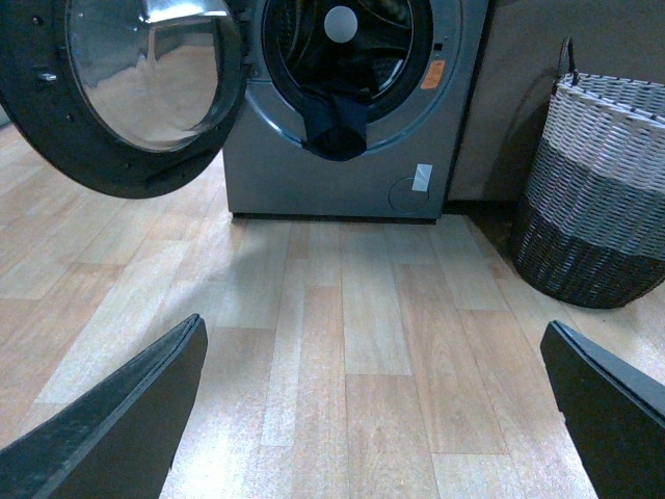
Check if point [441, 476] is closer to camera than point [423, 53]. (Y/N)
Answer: Y
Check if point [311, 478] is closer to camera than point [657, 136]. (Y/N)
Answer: Y
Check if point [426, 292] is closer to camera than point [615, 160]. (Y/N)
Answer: N
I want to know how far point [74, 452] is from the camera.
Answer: Point [74, 452] sits about 0.061 m away.
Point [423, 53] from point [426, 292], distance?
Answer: 0.547 m
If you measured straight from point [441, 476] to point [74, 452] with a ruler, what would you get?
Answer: That's roughly 0.651 m.
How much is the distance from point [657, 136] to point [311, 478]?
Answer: ~0.812 m
